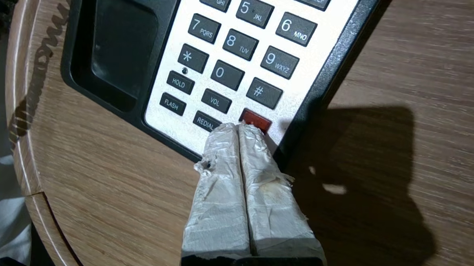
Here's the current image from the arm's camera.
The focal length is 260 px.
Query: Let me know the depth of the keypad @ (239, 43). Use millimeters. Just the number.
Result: 122
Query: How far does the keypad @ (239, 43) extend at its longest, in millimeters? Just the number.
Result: 15
